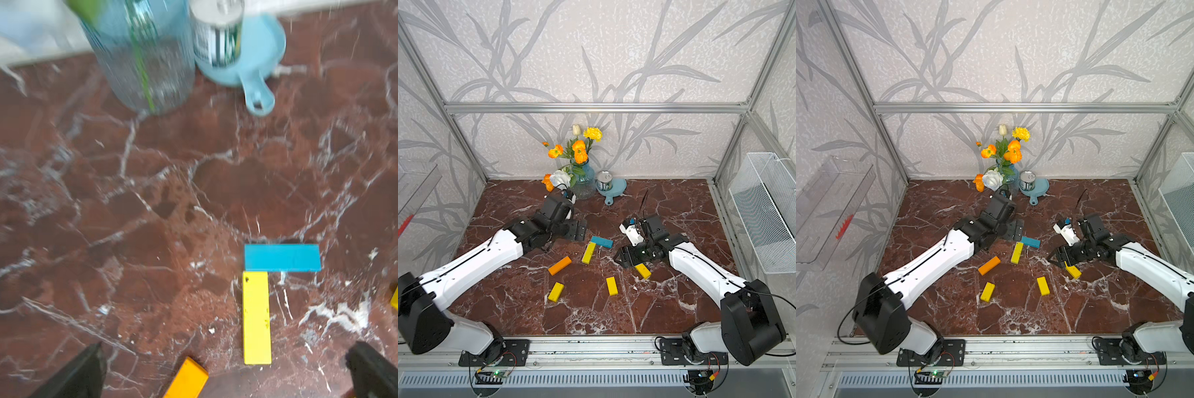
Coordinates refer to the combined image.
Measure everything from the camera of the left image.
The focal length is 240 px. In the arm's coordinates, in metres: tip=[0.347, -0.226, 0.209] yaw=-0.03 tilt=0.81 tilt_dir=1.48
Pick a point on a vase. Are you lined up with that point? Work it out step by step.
Vase: at (145, 56)
Where the gripper would land if it went straight down: (217, 325)
Error right in the image ≈ -0.089 m
Error up in the image ≈ 0.275 m
Image right, in the arm's axes = (cos(yaw), sin(yaw)) = (cos(-0.03), sin(-0.03)) = (1.000, -0.030)
Image up, in the arm's axes = (-sin(yaw), cos(yaw)) = (0.030, 1.000)
Move = error right · image right + error up · image up = -0.089 · (1.000, -0.030) + 0.275 · (0.030, 1.000) = (-0.081, 0.278) m
Target = tip + move = (0.347, -0.226) + (-0.081, 0.278) = (0.266, 0.052) m
Length of the move = √((-0.081)² + 0.278²) = 0.290 m
Lined up (within 0.02 m)? 0.290 ≥ 0.02, so no
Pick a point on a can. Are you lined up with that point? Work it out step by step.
Can: at (216, 34)
Where the gripper would land if it went straight down: (217, 325)
Error right in the image ≈ -0.006 m
Error up in the image ≈ 0.340 m
Image right, in the arm's axes = (cos(yaw), sin(yaw)) = (cos(-0.03), sin(-0.03)) = (1.000, -0.030)
Image up, in the arm's axes = (-sin(yaw), cos(yaw)) = (0.030, 1.000)
Move = error right · image right + error up · image up = -0.006 · (1.000, -0.030) + 0.340 · (0.030, 1.000) = (0.004, 0.340) m
Target = tip + move = (0.347, -0.226) + (0.004, 0.340) = (0.351, 0.114) m
Length of the move = √(0.004² + 0.340²) = 0.340 m
Lined up (within 0.02 m)? 0.340 ≥ 0.02, so no
